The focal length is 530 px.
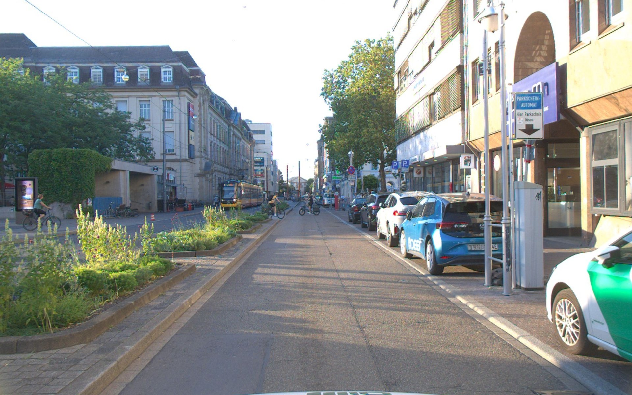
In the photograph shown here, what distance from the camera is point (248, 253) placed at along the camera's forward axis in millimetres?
14604

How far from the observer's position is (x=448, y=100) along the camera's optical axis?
2562 cm

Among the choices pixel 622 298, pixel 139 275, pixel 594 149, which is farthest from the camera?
pixel 594 149

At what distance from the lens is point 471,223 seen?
1011cm

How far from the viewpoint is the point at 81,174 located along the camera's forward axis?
3957 centimetres

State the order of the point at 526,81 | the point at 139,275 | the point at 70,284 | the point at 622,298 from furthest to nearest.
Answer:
the point at 526,81, the point at 139,275, the point at 70,284, the point at 622,298

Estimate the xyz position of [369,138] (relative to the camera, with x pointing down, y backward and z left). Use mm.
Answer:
(-5198, -51930, -4692)

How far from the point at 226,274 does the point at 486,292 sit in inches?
194

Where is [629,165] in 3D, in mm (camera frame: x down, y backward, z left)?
(-666, -12653, -7341)

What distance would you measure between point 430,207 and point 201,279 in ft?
16.5

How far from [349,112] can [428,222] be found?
45391mm

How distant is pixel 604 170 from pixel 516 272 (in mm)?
6515

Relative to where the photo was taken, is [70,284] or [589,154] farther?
[589,154]

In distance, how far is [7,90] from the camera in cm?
4173

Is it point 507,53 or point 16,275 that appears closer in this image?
point 16,275

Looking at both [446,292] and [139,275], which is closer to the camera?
[139,275]

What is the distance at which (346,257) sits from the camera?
13585 millimetres

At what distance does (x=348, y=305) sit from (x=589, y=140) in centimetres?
993

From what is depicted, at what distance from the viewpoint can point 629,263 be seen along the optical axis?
14.7ft

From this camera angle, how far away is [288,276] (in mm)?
10182

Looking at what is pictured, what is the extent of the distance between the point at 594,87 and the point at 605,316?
973cm

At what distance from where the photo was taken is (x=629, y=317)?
436 cm

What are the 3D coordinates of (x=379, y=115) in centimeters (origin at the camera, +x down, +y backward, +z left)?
(-764, -5427, -594)
